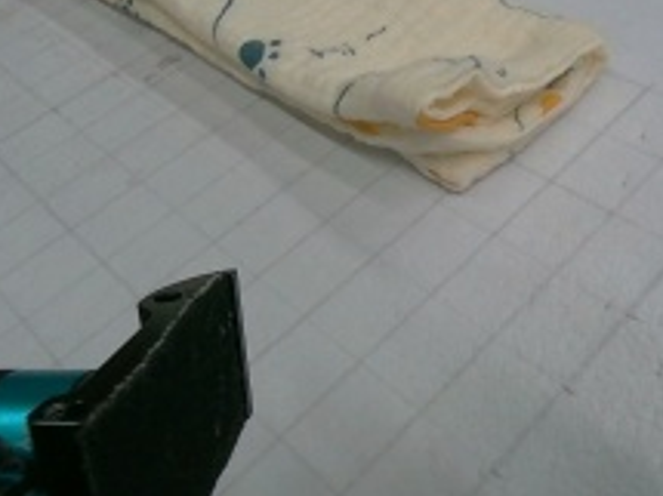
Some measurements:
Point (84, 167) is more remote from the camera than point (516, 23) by 31 mm.
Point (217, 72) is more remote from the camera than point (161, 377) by 161 mm.
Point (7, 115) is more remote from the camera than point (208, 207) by 55 mm.
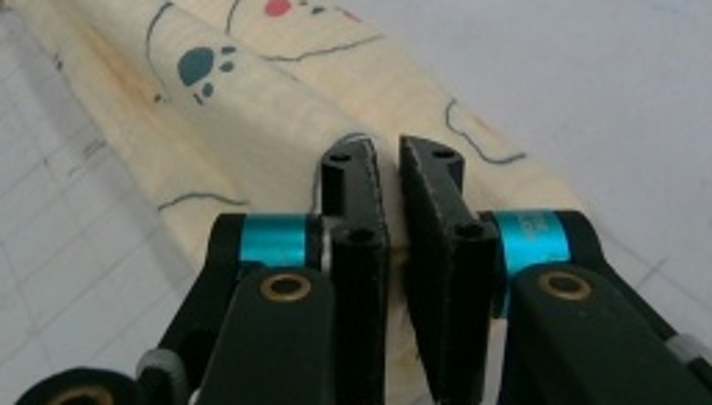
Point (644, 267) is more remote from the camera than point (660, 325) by 54 mm.
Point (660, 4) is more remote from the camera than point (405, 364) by 44 mm.
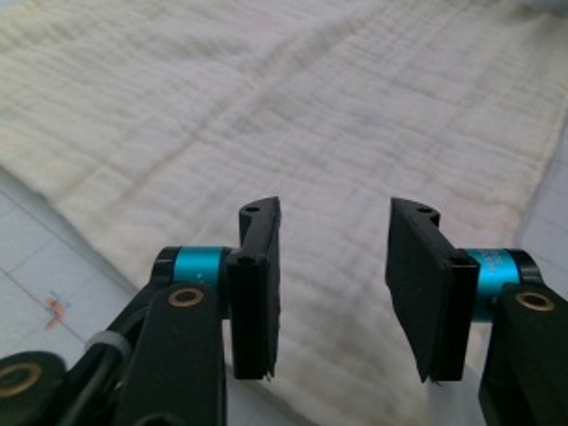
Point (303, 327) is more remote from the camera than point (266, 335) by 58 mm.
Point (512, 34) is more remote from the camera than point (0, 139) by 72 mm.
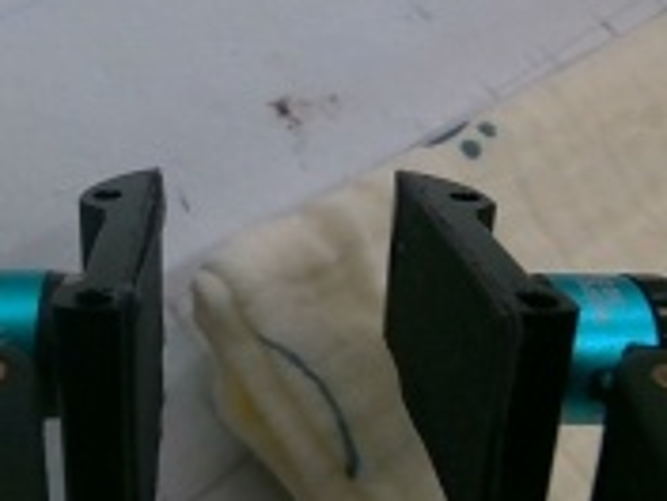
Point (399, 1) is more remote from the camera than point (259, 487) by 55 mm.
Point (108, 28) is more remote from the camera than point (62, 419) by 66 mm.
